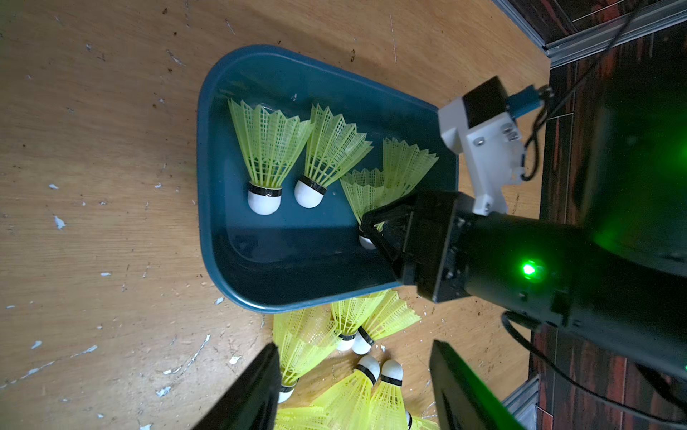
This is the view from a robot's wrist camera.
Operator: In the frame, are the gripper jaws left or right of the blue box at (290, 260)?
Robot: right
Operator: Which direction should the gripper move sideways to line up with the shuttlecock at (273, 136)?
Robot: left
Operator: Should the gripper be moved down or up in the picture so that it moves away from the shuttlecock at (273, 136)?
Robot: down
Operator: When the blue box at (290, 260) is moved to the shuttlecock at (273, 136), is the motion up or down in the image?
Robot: up
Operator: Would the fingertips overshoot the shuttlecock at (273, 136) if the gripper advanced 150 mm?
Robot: Yes
